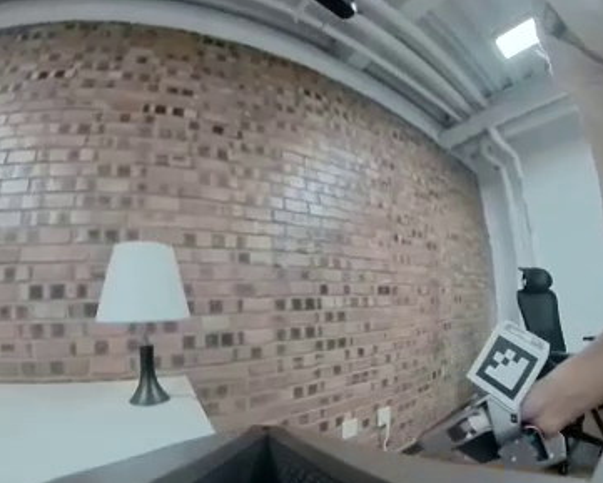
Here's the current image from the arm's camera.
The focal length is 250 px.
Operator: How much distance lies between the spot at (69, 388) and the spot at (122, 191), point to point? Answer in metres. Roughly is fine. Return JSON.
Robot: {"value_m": 0.7}
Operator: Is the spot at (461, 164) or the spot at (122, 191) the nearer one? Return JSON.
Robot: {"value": "spot at (122, 191)"}
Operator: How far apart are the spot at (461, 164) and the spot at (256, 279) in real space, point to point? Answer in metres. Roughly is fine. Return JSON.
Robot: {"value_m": 2.7}
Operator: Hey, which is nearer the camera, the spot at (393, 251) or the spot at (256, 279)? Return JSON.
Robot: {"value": "spot at (256, 279)"}
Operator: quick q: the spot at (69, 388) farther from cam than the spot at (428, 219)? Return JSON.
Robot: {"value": false}
